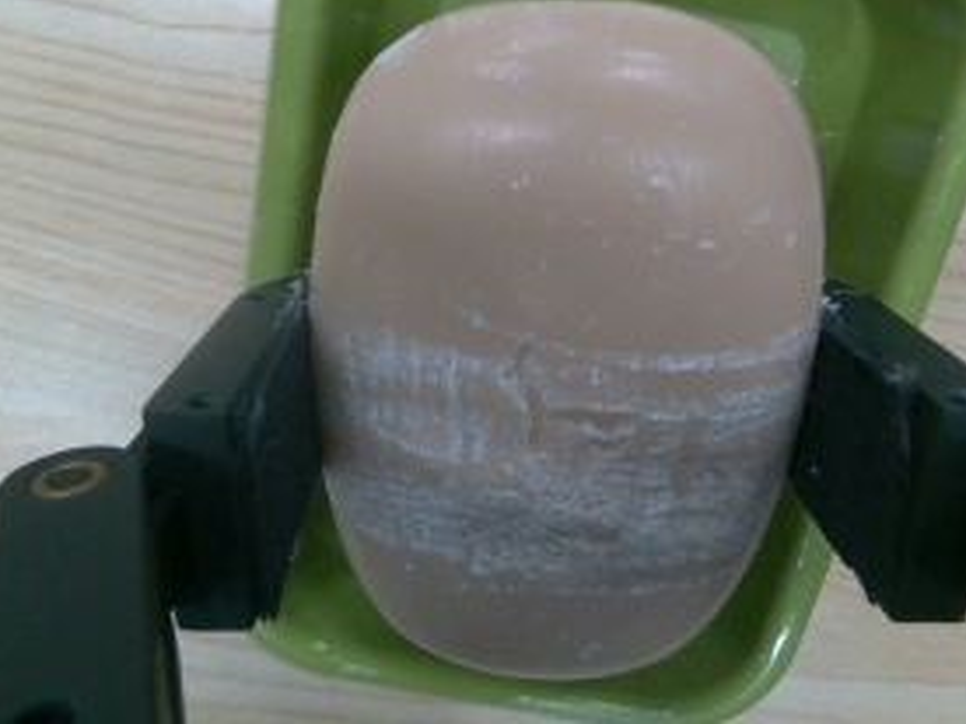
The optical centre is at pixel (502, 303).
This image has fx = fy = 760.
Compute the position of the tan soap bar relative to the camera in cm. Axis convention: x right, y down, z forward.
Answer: (0.6, -0.6, 6.9)
